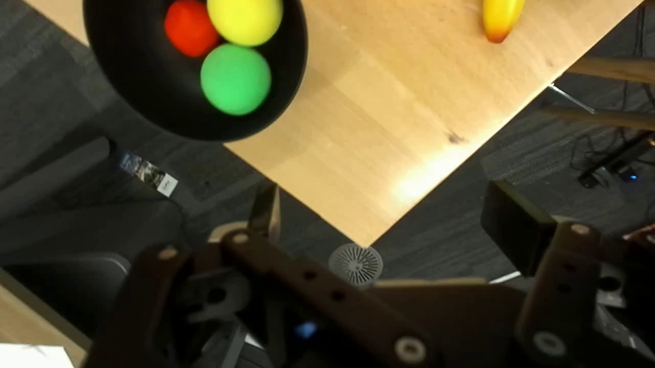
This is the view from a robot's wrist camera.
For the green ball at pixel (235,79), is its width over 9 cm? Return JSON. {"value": false}
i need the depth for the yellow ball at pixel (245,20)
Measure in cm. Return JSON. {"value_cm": 28.8}
